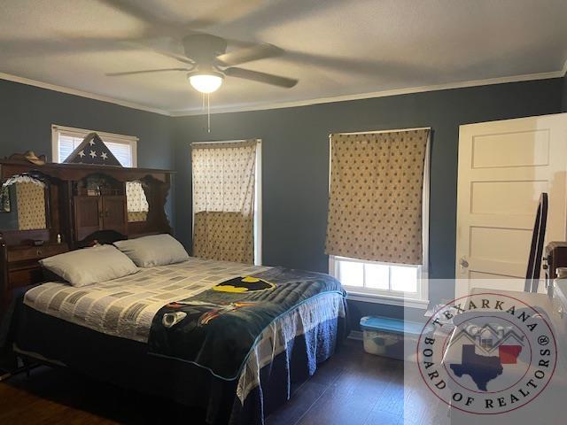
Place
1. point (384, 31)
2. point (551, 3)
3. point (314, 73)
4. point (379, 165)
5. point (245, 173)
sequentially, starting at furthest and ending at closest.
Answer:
point (245, 173)
point (379, 165)
point (314, 73)
point (384, 31)
point (551, 3)

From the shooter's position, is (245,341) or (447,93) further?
(447,93)

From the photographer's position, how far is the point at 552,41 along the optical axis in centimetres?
252

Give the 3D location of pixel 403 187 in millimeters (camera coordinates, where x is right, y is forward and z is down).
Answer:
(1123, 3758, -236)

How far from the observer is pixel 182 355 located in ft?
7.84

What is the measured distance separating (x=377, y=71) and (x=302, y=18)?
47.1 inches

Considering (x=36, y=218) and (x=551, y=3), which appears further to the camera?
(x=36, y=218)

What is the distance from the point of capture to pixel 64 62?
3.02 metres

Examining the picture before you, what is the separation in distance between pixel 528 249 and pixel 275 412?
2.18m

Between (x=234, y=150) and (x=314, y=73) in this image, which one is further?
(x=234, y=150)

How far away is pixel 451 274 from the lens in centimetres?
370

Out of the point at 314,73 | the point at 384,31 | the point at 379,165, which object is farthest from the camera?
the point at 379,165

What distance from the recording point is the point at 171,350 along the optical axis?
95.3 inches

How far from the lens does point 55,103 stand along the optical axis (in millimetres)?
3758

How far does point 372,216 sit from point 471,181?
987mm

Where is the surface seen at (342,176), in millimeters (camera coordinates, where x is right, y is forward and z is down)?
(597, 4070, -364)

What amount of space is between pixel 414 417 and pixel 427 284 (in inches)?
55.3

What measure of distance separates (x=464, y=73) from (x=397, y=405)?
2.59 meters

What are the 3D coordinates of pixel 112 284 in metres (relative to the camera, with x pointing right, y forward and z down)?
(-1.33, 3.13, 0.56)

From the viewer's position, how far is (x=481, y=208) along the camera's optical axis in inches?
126

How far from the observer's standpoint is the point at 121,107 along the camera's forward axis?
14.4 ft

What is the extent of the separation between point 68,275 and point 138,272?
62 centimetres

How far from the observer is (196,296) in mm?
2871
